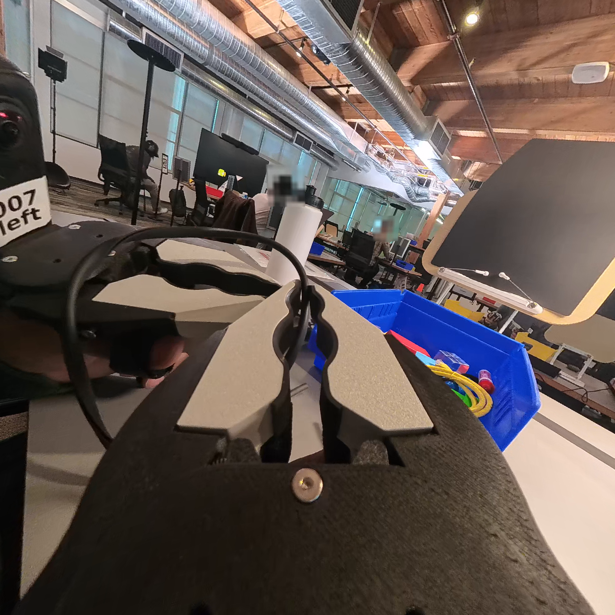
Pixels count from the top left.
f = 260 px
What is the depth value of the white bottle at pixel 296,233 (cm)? Around 48.3 centimeters
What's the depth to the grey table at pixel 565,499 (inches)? Around 10.6 inches
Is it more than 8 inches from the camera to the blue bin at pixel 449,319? Yes
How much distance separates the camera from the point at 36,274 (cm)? Around 12.5 centimeters
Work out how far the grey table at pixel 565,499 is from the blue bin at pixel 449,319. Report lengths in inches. Around 10.8 inches
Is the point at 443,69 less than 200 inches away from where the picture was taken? Yes
